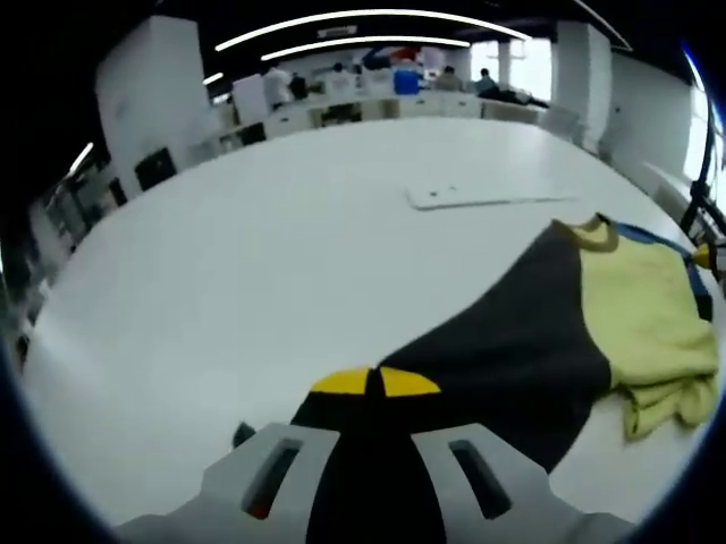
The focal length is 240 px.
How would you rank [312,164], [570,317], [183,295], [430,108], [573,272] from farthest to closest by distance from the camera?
1. [430,108]
2. [312,164]
3. [183,295]
4. [573,272]
5. [570,317]

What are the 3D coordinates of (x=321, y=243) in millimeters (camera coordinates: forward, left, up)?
(256, 55, 27)

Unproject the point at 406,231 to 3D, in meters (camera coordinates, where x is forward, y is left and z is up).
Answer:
(0.255, -0.037, 0.039)

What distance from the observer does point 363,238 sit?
253 millimetres

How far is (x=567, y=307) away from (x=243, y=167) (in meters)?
0.701

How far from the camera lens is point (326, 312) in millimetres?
186

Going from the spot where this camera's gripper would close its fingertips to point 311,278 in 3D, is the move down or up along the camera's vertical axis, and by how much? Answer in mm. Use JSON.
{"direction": "up", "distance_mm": 41}

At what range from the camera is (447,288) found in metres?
0.191

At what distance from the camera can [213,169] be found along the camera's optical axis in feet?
2.013

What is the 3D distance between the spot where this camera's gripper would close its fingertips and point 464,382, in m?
0.061

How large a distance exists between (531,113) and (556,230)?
8.244 feet

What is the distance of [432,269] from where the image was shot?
0.688 feet

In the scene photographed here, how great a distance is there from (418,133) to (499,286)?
0.511 metres

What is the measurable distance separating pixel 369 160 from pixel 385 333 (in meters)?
0.352

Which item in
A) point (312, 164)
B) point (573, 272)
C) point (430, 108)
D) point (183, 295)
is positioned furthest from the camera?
point (430, 108)

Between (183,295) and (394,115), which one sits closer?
(183,295)

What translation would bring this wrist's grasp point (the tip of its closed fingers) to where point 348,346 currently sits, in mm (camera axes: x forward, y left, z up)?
(38, 14, -4)

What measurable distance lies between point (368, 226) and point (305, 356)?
16.2 centimetres

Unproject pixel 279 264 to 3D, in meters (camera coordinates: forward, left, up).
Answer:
(0.238, 0.096, 0.003)

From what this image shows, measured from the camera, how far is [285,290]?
0.687ft

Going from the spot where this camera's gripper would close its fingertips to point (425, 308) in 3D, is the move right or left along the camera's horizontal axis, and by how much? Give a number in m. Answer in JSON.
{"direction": "right", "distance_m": 0.043}

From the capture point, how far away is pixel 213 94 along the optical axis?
333.8 cm

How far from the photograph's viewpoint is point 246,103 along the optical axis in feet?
5.037

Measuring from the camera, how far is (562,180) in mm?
328

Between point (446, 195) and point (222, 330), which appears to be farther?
point (446, 195)

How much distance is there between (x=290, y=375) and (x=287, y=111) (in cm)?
220.9
